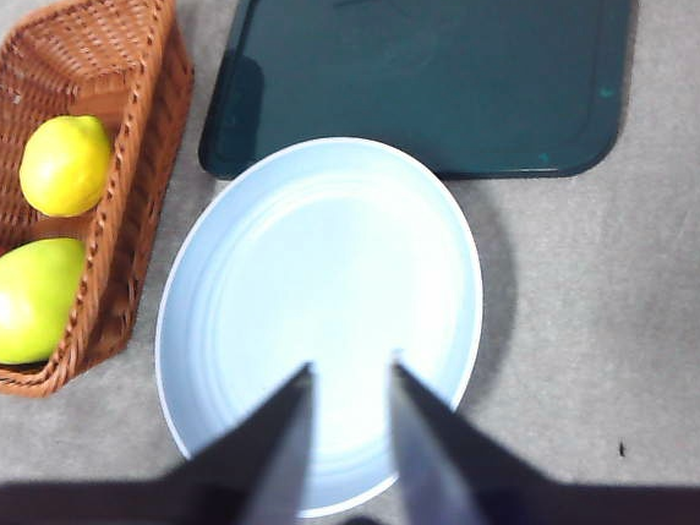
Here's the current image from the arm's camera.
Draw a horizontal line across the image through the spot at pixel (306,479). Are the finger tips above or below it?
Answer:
above
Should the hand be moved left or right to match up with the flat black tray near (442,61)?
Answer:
right
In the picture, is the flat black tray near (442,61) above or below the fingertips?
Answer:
above
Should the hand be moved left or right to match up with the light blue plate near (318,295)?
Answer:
left
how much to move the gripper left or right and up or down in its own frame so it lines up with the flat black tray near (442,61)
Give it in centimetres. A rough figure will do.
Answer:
right: 5; up: 7
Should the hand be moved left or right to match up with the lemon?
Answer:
left
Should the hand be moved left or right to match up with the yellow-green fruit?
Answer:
left
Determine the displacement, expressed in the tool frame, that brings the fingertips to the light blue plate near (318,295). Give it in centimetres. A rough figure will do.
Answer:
left: 2; down: 6; forward: 19
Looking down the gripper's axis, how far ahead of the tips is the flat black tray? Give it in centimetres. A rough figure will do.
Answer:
24
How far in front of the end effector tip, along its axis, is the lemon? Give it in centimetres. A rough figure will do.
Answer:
27
